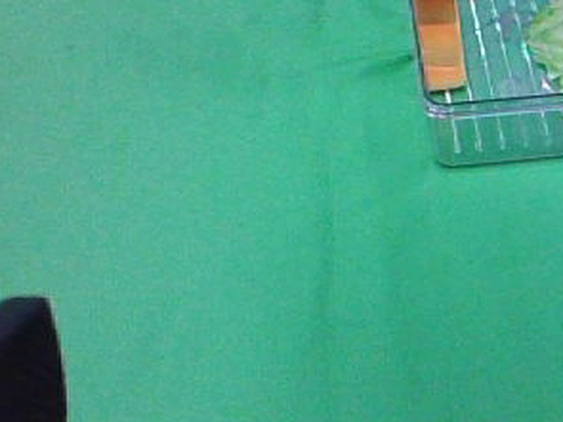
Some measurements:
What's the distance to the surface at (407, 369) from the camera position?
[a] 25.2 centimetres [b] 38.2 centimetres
b
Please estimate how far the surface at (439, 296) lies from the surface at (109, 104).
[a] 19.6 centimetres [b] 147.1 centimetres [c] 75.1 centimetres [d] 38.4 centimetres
a
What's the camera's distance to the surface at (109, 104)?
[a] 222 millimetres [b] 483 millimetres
b
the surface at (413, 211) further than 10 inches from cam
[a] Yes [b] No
a
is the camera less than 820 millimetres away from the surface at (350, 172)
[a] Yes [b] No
a
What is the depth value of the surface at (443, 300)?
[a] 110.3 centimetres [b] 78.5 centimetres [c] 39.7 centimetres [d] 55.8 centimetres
c
